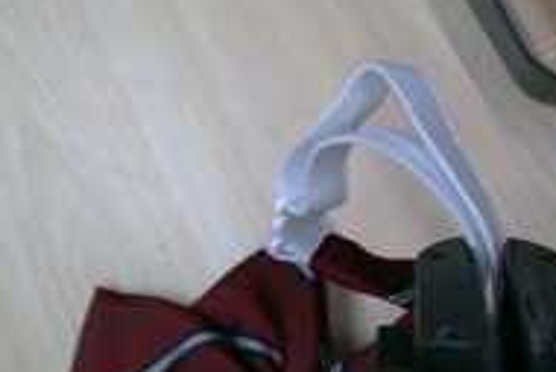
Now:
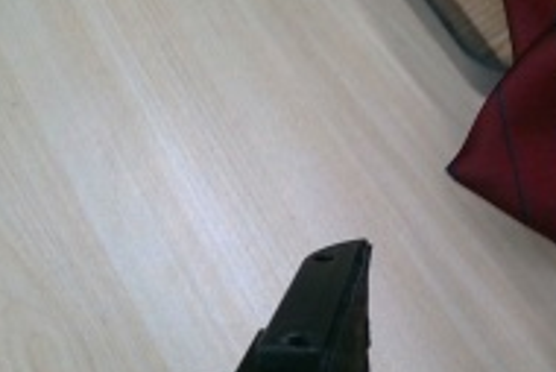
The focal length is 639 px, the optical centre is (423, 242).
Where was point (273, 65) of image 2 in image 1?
[339, 36]
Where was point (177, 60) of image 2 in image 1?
[248, 17]
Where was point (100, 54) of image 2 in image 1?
[173, 0]
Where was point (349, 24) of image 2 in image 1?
[411, 9]
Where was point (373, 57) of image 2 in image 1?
[430, 41]
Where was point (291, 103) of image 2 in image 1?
[352, 73]
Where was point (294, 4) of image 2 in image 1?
out of view
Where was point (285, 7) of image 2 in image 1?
out of view
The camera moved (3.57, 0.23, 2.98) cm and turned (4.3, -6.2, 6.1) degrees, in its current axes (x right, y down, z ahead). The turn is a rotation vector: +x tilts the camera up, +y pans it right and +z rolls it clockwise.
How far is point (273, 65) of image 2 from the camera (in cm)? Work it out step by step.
In image 1: (339, 36)
Lens distortion: small
Corrected for the turn = (339, 36) rotated by (-4.3, 6.2, -6.1) degrees = (391, 96)
Disparity in x = 391 − 273 = 118 px
Pixels from centre = 391 − 423 = -32 px
Depth = (focal length × move right − pixels from centre × move ahead) / disparity = (639 × 3.57 − (-32) × 2.98) / 118 = (2281.23 − (-95.36)) / 118 = 2376.59 / 118 = 20.1 cm
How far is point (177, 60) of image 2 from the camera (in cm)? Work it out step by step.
In image 1: (248, 17)
Lens distortion: small
Corrected for the turn = (248, 17) rotated by (-4.3, 6.2, -6.1) degrees = (304, 90)
Disparity in x = 304 − 177 = 127 px
Pixels from centre = 304 − 423 = -119 px
Depth = (focal length × move right − pixels from centre × move ahead) / disparity = (639 × 3.57 − (-119) × 2.98) / 127 = (2281.23 − (-354.62)) / 127 = 2635.85 / 127 = 20.8 cm
